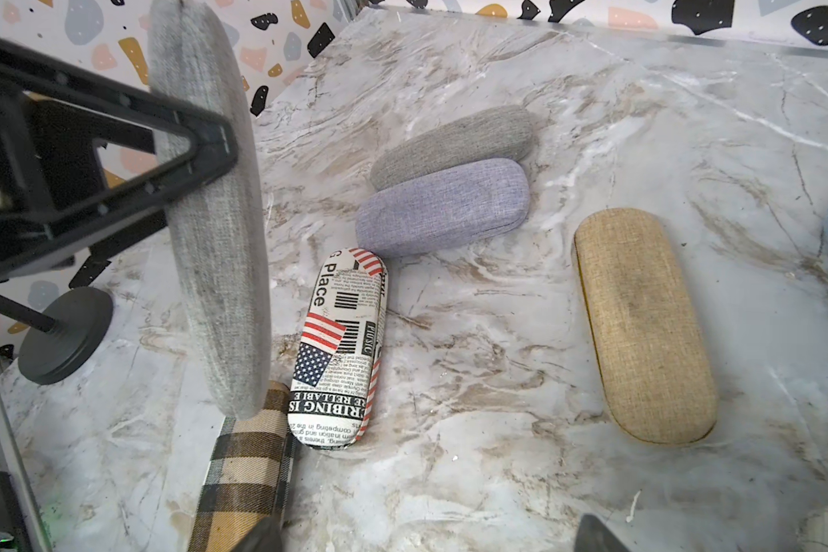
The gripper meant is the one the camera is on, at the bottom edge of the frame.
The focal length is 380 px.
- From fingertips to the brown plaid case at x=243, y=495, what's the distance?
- 21.3cm
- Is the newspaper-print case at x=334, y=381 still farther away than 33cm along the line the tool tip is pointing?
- no
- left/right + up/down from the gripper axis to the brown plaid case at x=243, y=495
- 12.5cm to the left and 12.6cm down
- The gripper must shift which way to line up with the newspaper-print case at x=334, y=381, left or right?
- left
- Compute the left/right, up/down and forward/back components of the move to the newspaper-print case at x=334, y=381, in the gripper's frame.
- 7.1cm to the left, 7.9cm down and 17.4cm forward
